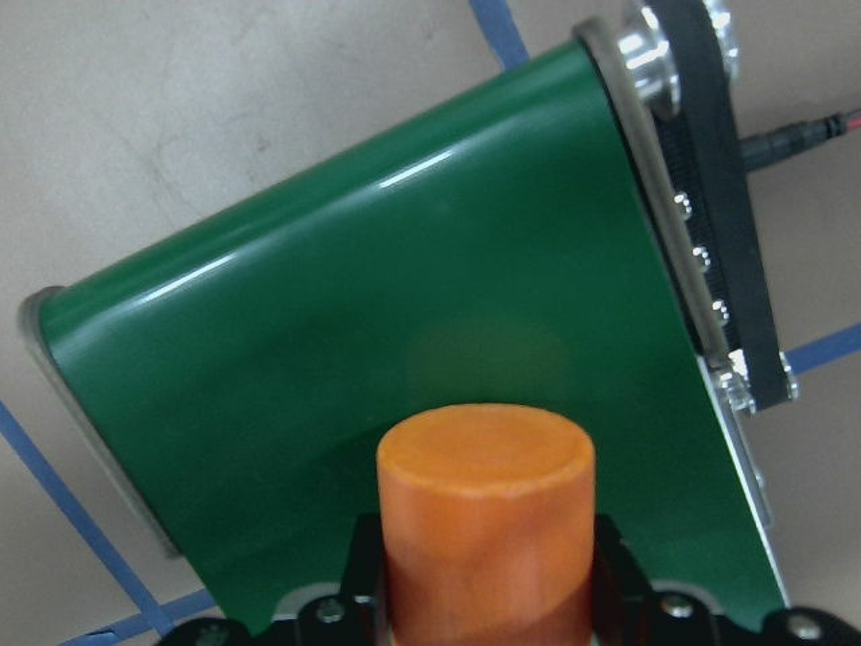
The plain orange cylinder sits 5 centimeters from the gripper's fingertips.
